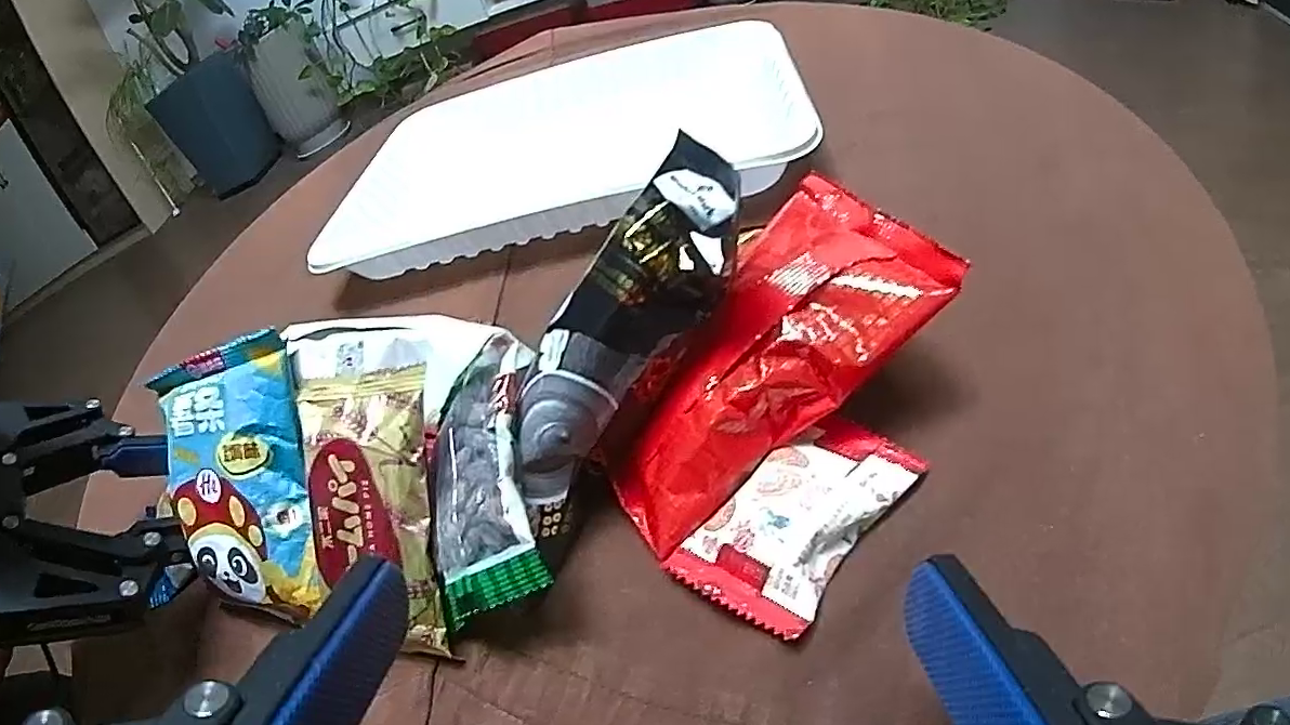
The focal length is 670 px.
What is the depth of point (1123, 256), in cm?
23.0
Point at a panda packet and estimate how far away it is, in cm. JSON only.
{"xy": [238, 479], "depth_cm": 21.3}
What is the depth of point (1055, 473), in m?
0.19
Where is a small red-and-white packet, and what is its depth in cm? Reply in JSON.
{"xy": [779, 538], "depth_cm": 19.6}
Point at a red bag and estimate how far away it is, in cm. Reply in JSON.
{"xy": [833, 285], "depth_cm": 21.2}
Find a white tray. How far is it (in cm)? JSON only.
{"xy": [544, 153], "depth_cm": 40.1}
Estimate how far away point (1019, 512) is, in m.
0.19
